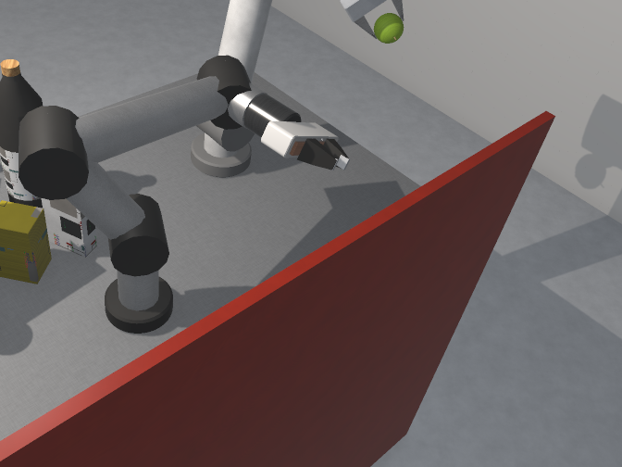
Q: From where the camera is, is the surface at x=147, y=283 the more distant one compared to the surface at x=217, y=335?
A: yep
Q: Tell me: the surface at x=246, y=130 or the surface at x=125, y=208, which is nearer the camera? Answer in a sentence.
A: The surface at x=125, y=208 is in front.
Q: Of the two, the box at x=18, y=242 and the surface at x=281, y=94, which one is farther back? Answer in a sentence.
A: The surface at x=281, y=94 is more distant.
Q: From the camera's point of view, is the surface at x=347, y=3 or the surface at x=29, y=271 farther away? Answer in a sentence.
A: It's the surface at x=347, y=3.
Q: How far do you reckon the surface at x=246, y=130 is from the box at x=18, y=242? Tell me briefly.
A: Somewhere around 53.1cm.
